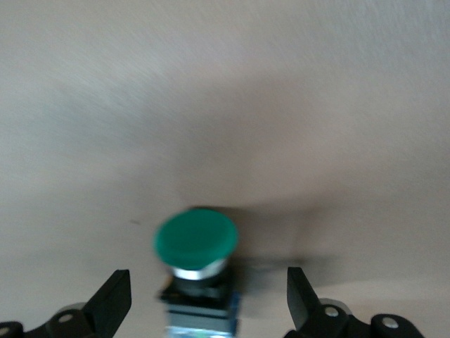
(1) How far do you have to raise or lower the gripper, in its own frame, to point straight at the green button near column 195, row 240?
Solution: 3.6 centimetres up
(2) What is the distance between the camera and the green button near column 195, row 240?
Solution: 12.1 centimetres
(3) How much left-right adjustment before the fingers are lined up with the green button near column 195, row 240?
Solution: 0.3 centimetres left
